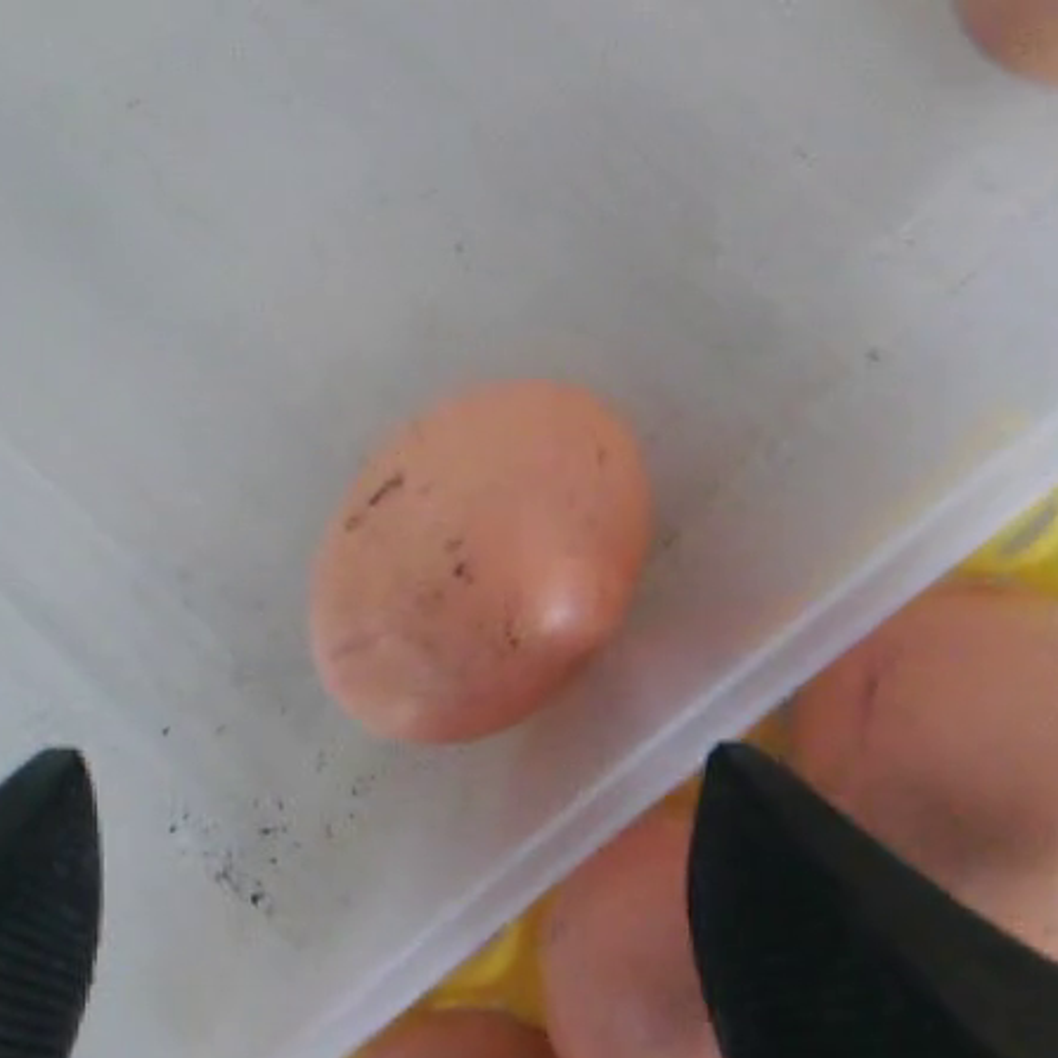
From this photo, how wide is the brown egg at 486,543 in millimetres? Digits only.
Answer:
53
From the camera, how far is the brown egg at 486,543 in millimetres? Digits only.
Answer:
147
